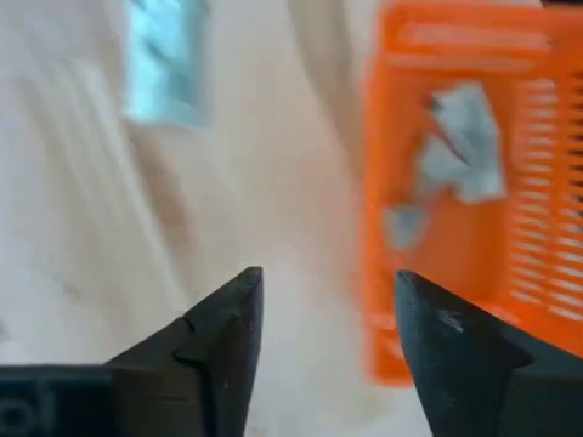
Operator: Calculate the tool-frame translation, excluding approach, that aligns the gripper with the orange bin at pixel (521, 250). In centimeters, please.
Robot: 11.0 centimeters to the right, then 3.2 centimeters down
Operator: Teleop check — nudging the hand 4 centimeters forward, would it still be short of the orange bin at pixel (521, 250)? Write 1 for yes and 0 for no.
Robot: 1
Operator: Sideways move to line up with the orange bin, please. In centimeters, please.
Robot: 11.0 centimeters to the right
